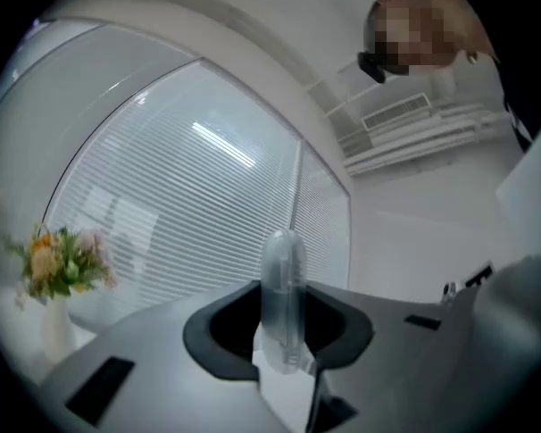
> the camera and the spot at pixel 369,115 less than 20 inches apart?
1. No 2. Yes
1
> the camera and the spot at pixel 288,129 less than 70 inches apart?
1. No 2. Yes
2
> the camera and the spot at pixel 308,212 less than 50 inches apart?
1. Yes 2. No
1
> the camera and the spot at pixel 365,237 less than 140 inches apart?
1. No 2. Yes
2
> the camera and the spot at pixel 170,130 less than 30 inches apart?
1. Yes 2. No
1
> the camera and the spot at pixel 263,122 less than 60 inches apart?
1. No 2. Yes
2
